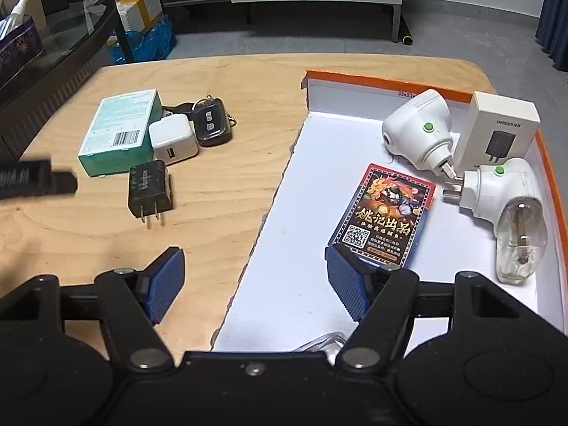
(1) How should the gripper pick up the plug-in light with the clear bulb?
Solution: Hold it gently by its white plastic body and avoid squeezing the clear bulb.
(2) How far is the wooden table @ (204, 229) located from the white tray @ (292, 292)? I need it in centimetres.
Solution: 9.0 centimetres
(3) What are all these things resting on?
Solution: They are on a light wooden table, some of them inside a shallow white-lined box.
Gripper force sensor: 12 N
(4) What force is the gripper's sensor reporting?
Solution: The gripper force sensor reports 12 N.
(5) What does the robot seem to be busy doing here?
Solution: It seems to be sorting or picking up small household items, with some in a shallow box and others beside it.
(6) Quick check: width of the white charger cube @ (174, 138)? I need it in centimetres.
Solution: 4.1 centimetres
